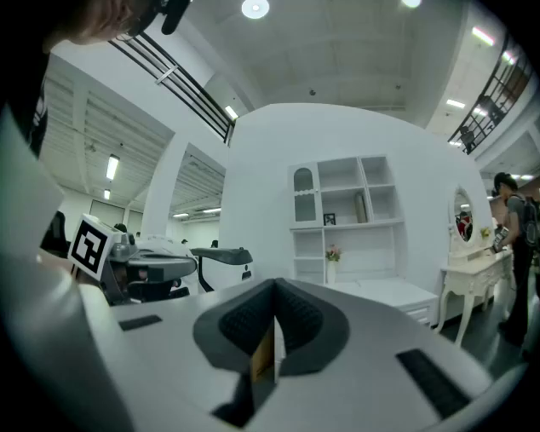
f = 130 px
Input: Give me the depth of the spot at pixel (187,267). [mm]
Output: ~169 millimetres
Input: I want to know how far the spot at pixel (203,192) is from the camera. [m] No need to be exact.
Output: ~3.44 metres
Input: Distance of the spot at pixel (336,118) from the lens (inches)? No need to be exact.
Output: ~56 inches
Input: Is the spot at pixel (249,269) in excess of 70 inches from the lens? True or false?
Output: false
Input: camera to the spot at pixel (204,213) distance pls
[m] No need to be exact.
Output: ~4.89 metres
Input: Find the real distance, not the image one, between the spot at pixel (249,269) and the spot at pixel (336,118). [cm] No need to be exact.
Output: ~220 centimetres
